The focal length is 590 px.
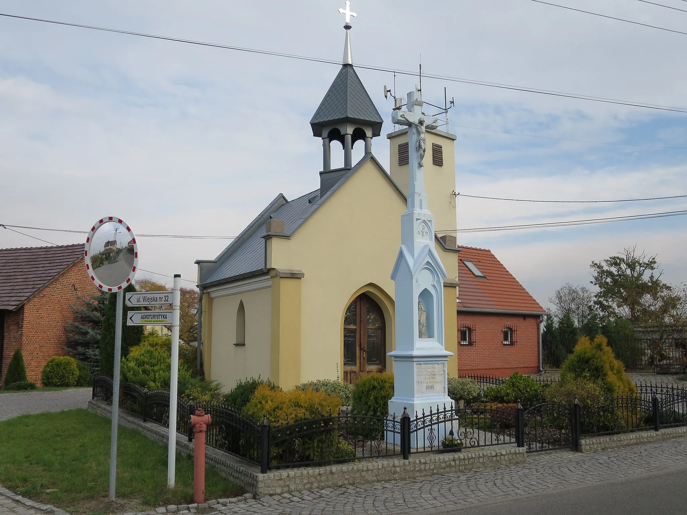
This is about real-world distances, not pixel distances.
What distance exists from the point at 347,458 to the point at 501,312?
19963 millimetres

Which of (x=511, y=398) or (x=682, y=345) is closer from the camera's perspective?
(x=511, y=398)

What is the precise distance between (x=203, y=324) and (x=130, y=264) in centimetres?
1216

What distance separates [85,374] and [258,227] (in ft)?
30.7

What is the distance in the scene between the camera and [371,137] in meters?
17.4

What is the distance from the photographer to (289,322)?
1446cm

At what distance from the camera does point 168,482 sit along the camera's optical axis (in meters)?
7.79

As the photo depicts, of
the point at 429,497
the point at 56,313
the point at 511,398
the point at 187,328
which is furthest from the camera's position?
the point at 187,328

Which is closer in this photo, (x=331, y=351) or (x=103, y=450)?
(x=103, y=450)

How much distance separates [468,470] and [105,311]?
503 inches

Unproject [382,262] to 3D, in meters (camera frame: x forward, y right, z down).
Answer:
(16.52, 1.09, 0.15)

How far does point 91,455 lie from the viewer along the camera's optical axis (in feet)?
32.2

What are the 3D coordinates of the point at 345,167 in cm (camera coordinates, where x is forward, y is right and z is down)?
(1720, 6, -265)

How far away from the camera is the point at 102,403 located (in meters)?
14.7

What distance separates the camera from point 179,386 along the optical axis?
46.5 ft

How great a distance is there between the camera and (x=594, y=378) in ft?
40.7

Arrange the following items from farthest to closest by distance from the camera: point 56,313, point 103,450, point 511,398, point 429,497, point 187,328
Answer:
point 187,328 > point 56,313 > point 511,398 > point 103,450 > point 429,497

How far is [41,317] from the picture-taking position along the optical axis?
77.0ft

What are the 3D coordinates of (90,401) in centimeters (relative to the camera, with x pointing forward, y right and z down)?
(1541, -664, 379)

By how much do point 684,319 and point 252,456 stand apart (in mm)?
29892

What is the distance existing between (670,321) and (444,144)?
51.4 ft

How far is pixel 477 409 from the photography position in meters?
9.95
